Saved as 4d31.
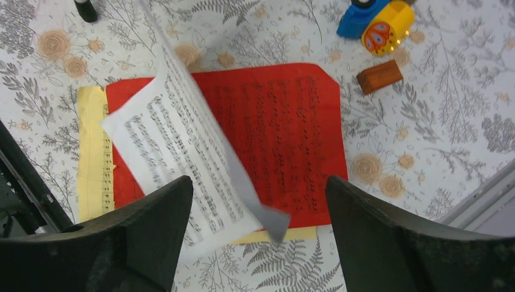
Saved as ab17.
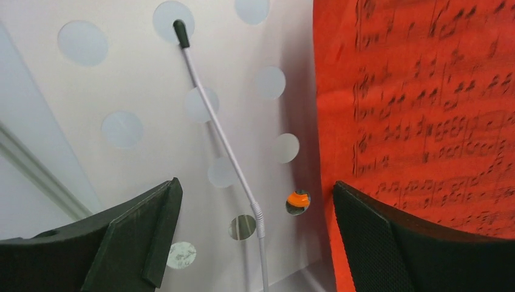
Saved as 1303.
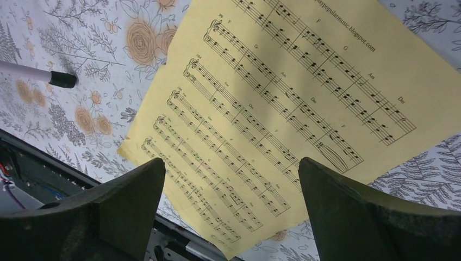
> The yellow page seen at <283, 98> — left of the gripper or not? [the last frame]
no
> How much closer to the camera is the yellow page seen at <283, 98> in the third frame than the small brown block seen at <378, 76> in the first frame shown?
13.8 cm
